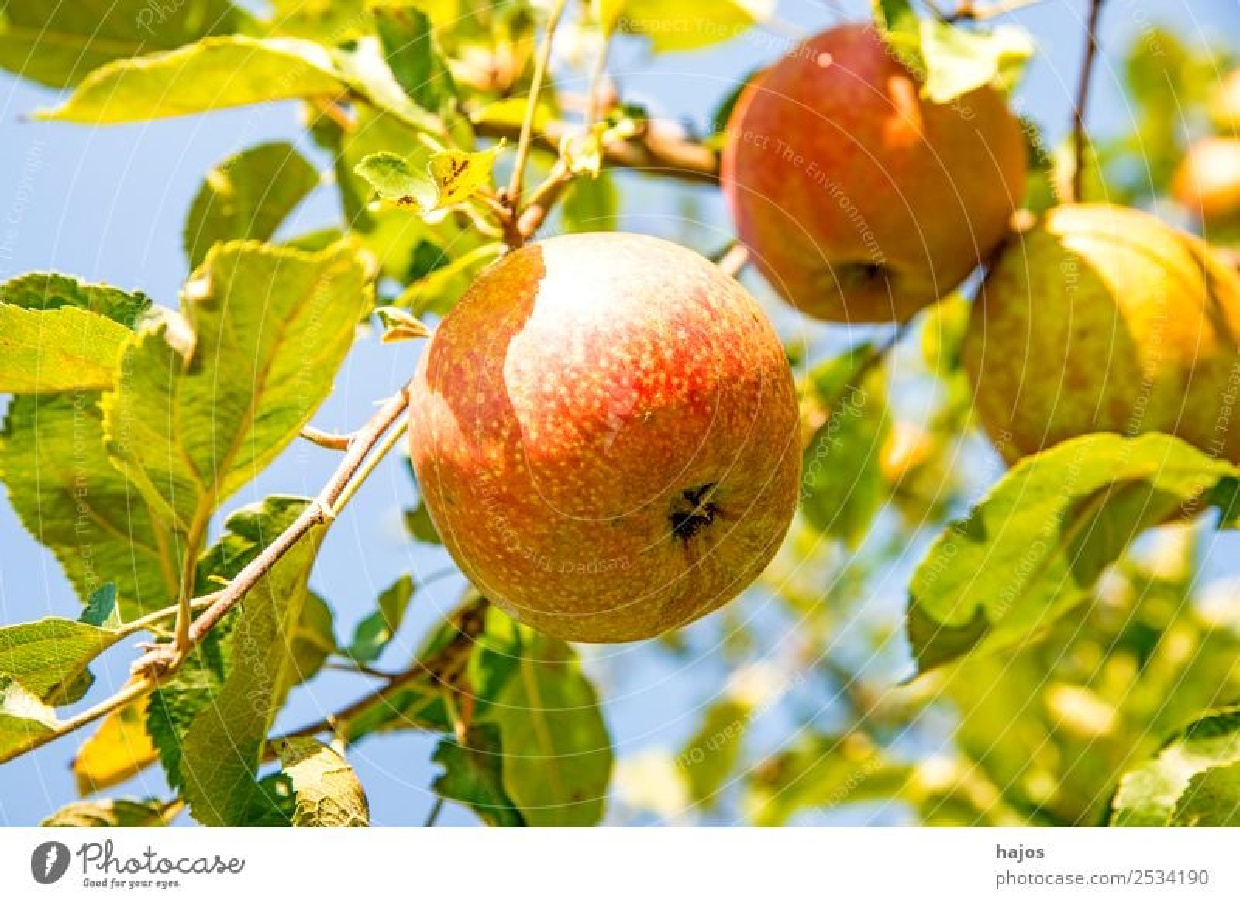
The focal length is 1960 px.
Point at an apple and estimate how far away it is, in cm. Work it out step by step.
Pixel: (608, 437)
Edges: (561, 236), (651, 635)
Apparent span = √((651 − 561)² + (635 − 236)²) = 409 px
Actual span ≈ 7.1 cm
Depth = focal length × actual span ÷ apparent span = 1960 × 7.1 ÷ 409 = 34.0 cm
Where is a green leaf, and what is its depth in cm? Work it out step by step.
Pixel: (248, 686)
Edges: (208, 823), (304, 501)
Apparent span = √((304 − 208)² + (823 − 501)²) = 336 px
Actual span ≈ 6.2 cm
Depth = focal length × actual span ÷ apparent span = 1960 × 6.2 ÷ 336 = 36.2 cm
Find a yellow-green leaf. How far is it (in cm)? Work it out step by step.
Pixel: (202, 81)
Edges: (41, 115), (332, 62)
Apparent span = √((332 − 41)² + (115 − 62)²) = 296 px
Actual span ≈ 6.1 cm
Depth = focal length × actual span ÷ apparent span = 1960 × 6.1 ÷ 296 = 40.4 cm
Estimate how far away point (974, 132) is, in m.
0.419
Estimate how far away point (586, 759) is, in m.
0.462
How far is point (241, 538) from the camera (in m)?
0.395
